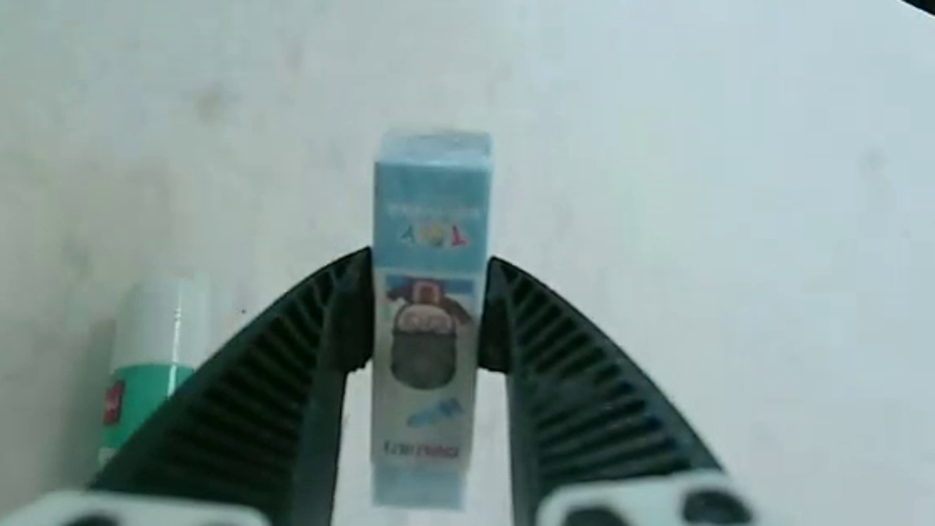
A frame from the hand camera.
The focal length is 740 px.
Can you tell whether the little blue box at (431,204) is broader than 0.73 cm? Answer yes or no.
Yes.
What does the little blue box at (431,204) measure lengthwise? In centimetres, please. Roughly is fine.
7 cm or so.
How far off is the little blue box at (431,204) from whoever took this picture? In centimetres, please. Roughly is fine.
It's roughly 12 cm from the lens.
